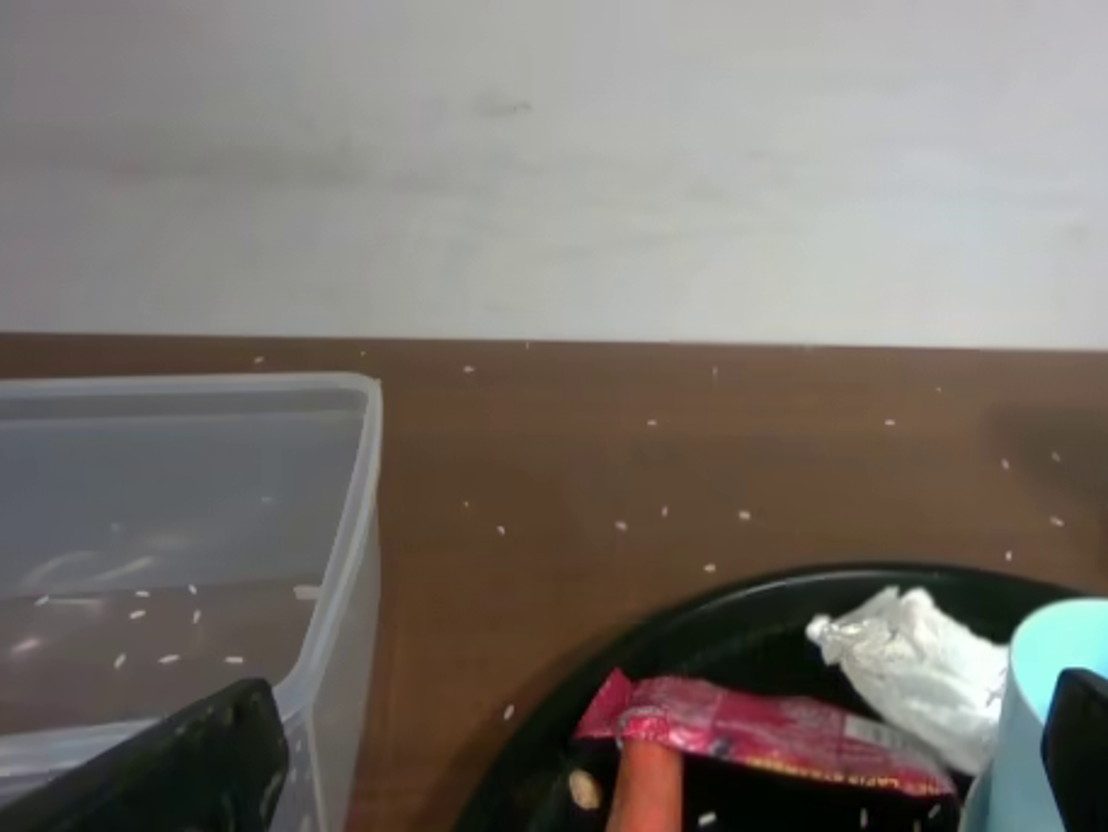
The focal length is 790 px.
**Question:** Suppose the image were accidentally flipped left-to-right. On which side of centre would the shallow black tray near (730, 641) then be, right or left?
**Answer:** left

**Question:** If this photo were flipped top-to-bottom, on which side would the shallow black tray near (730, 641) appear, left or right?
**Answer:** right

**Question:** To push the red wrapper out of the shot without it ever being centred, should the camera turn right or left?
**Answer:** left

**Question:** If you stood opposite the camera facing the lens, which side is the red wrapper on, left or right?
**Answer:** left

